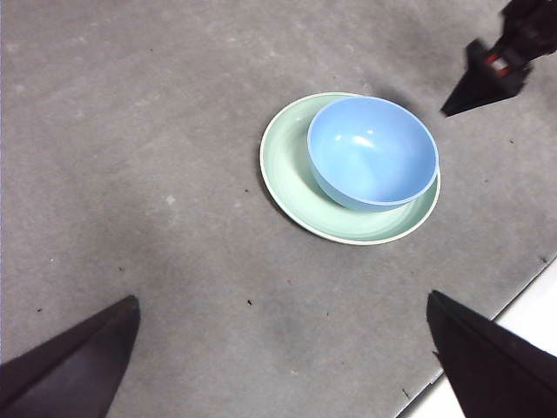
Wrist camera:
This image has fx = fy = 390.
- How much does the wrist need to advance for the fingertips to be even with the bowl seen at [372, 147]? Answer in mm. Answer in JSON.
- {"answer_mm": 350}
- gripper has to go left to reach the bowl seen at [372, 147]? Answer in JSON.
- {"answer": false}
